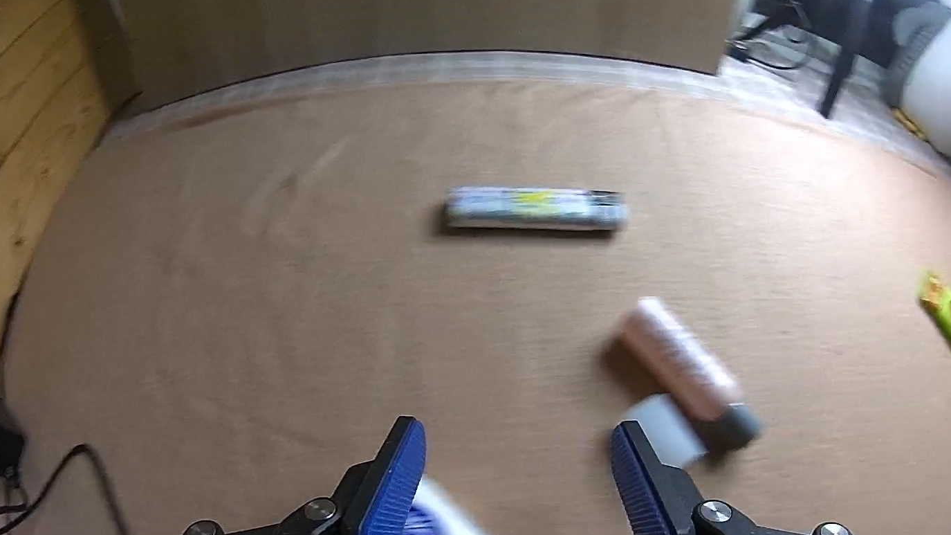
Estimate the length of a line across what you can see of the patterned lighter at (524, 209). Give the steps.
Real size ~ 8.8 cm
Edge pixels: (444, 207), (627, 212)
Size in pixels = sqrt((627 - 444)**2 + (212 - 207)**2) = 183 px
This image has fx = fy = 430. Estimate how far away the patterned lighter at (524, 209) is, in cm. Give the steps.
Distance from the camera = focal length * real size / size in pixels = 430 * 8.8 / 183 = 20.7 cm
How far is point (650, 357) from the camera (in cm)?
15.7
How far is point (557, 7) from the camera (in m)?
0.259
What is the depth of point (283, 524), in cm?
6.7
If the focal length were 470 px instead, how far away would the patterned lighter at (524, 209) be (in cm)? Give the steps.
Distance from the camera = focal length * real size / size in pixels = 470 * 8.8 / 183 = 22.6 cm
